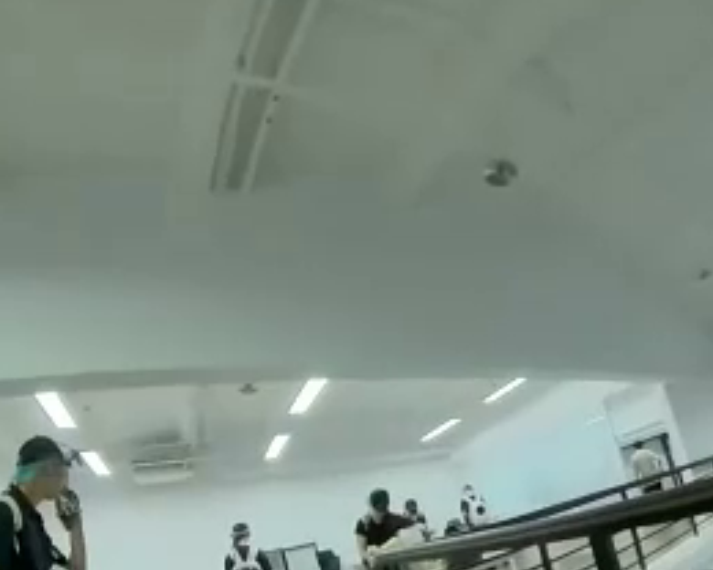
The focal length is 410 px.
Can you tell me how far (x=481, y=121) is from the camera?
2.766 metres

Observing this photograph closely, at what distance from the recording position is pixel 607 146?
109.56 inches

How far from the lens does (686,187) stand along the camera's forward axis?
9.637 feet

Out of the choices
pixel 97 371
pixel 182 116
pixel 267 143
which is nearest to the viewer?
pixel 97 371

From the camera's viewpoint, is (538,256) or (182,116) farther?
(538,256)

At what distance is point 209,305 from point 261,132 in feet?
3.454

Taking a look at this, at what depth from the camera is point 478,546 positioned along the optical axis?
4.099 ft

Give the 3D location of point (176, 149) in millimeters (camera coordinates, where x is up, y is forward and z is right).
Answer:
(851, 2669, -1090)

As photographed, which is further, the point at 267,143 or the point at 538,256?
the point at 538,256

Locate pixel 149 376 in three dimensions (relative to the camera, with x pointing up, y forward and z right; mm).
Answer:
(-422, 2199, -1118)

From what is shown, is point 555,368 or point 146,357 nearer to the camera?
point 146,357

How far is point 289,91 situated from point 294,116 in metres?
0.705

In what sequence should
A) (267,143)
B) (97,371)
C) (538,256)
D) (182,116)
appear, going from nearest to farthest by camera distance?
(97,371), (182,116), (267,143), (538,256)

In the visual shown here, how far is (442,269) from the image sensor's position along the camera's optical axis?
3280mm

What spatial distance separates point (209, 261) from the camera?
2640 millimetres

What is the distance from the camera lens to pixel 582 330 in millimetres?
3578

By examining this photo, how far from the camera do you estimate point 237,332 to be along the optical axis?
2448mm

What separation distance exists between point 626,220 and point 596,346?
1.232 m

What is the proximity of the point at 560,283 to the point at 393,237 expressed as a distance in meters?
1.744

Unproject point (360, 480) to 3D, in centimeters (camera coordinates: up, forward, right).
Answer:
(-300.3, 604.9, -4.8)

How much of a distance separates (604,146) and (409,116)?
55.42 inches

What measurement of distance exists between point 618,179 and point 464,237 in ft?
4.378

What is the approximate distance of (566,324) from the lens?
3.525m
